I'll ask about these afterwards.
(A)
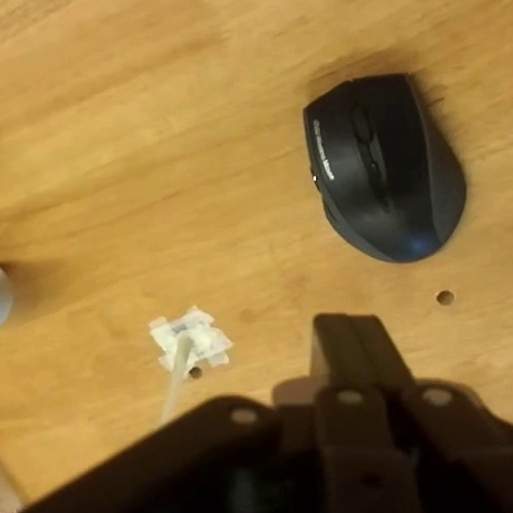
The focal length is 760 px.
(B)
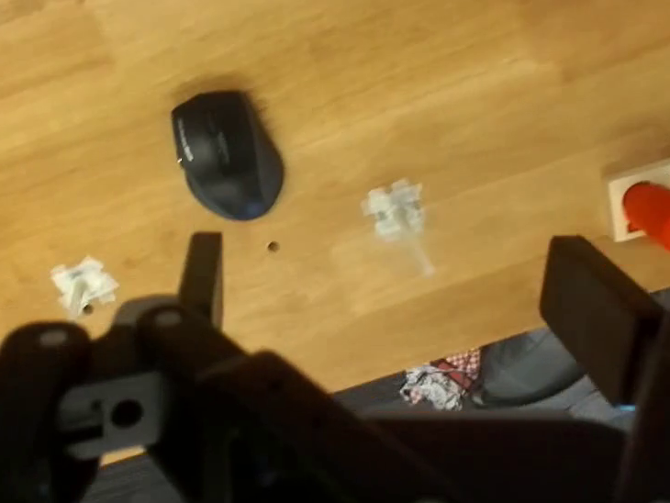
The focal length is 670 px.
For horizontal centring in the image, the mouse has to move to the right.
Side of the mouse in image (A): right.
